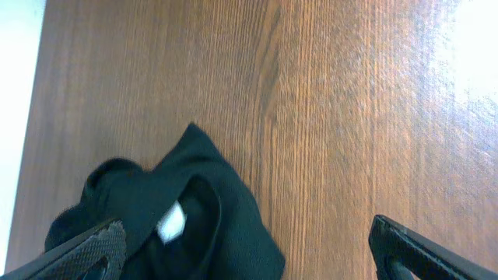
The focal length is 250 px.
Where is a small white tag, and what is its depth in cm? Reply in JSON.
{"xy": [170, 226], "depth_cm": 18.7}
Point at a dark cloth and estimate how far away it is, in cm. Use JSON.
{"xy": [223, 249], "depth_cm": 17.5}
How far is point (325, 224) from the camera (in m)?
0.184
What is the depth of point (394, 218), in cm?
16.6
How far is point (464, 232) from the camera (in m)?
0.150
